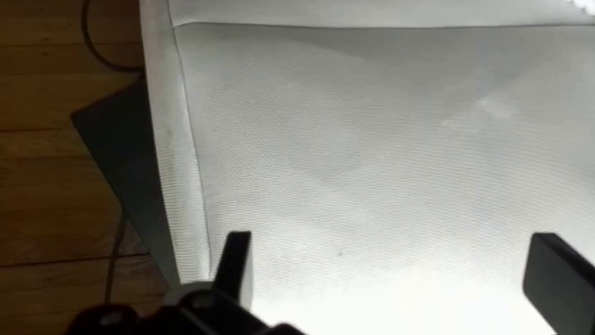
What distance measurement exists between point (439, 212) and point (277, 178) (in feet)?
0.315

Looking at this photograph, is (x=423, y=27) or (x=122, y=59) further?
(x=122, y=59)

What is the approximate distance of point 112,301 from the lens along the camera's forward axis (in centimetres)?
103.3

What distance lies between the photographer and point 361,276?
27.8cm

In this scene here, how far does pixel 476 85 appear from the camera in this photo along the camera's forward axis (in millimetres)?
317

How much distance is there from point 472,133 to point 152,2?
0.199m

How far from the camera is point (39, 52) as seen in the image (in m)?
0.973

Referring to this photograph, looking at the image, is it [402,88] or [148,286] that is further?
[148,286]

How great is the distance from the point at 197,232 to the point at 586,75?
27.4 centimetres

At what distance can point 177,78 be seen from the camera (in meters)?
0.273

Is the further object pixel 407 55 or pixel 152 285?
pixel 152 285

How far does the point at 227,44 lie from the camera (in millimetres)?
280

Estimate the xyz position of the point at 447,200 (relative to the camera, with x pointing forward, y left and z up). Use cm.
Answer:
(29.2, -8.6, -1.9)

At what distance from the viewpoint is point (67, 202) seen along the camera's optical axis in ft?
3.290

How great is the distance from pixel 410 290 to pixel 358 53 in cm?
14.0

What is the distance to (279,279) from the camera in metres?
0.267

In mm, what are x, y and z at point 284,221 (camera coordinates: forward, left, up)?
(268, 7, -29)

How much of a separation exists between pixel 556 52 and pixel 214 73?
0.229m

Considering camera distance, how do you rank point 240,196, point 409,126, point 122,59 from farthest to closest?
point 122,59
point 409,126
point 240,196

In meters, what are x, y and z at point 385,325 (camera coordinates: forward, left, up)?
(0.288, -0.051, -0.091)

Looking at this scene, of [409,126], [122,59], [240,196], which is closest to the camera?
[240,196]

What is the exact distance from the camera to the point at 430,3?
0.332 meters

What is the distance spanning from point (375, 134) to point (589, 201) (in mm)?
150
